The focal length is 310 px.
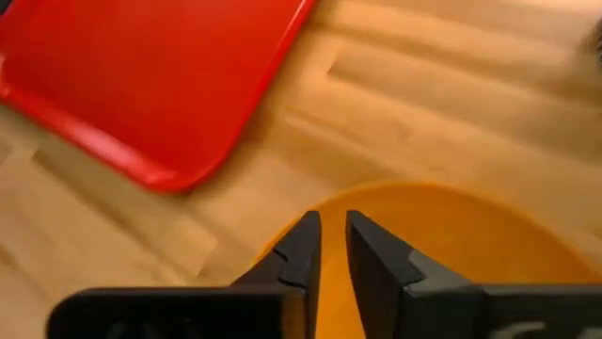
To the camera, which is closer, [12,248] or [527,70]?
[527,70]

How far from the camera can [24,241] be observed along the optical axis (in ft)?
1.125

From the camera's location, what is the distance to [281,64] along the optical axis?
309mm

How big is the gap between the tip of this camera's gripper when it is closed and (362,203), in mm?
113

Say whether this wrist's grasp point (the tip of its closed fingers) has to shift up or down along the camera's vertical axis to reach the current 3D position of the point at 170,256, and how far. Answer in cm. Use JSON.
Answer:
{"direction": "down", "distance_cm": 6.1}

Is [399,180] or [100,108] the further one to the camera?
[100,108]

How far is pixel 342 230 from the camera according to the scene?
0.227 meters

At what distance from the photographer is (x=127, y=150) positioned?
0.330m

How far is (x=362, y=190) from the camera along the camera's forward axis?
21.6 centimetres

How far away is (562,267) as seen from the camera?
17.9 cm

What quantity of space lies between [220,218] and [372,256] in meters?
0.225

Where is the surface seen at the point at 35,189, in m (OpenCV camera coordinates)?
(-0.324, 0.023, 0.363)

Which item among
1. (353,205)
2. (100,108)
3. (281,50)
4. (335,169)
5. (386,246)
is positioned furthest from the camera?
(100,108)

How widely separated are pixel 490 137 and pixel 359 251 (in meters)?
0.200

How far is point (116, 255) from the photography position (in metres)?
0.301

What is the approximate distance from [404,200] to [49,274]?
36.7cm

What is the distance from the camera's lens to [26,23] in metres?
0.464

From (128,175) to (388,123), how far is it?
0.252m

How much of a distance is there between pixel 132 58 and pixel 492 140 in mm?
402

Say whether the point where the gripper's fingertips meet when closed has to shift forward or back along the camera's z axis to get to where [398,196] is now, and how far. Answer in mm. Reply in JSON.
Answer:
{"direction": "forward", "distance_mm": 103}

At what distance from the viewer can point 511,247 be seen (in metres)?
0.192

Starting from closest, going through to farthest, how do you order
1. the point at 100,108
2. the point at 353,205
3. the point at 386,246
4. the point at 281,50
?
1. the point at 386,246
2. the point at 353,205
3. the point at 281,50
4. the point at 100,108

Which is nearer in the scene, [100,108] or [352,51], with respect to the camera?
[352,51]

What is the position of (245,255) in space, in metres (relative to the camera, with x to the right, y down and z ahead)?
(-0.051, 0.073, 0.261)

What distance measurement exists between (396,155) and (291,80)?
0.127 meters

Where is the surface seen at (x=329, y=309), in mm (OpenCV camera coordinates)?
(18, 103, 226)

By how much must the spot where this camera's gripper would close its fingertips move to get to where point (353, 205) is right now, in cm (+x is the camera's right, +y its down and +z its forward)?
(2.4, 0.7, 11.1)
